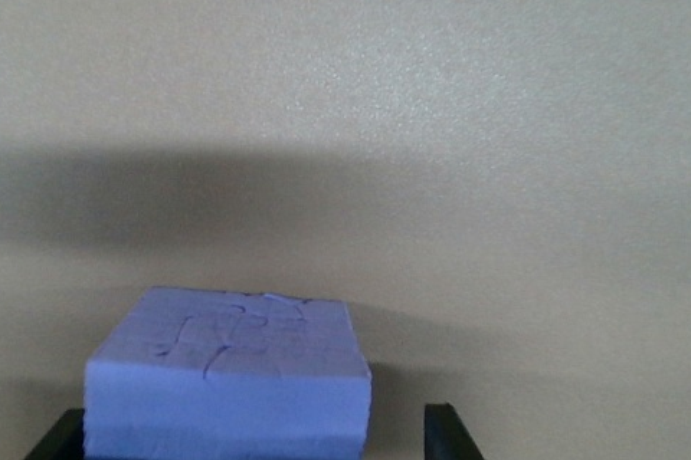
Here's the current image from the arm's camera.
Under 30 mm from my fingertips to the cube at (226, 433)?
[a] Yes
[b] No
b
